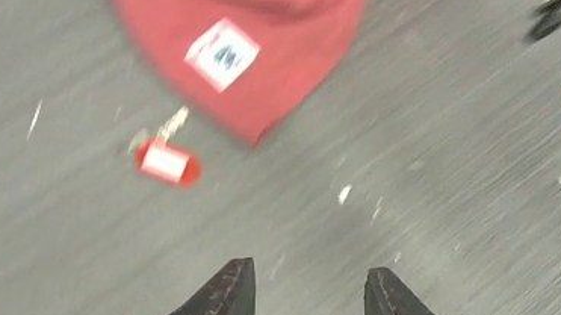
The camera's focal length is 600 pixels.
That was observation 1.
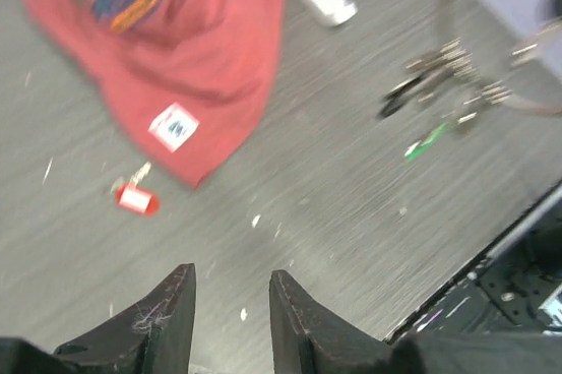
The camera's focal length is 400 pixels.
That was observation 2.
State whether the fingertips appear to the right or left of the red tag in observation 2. right
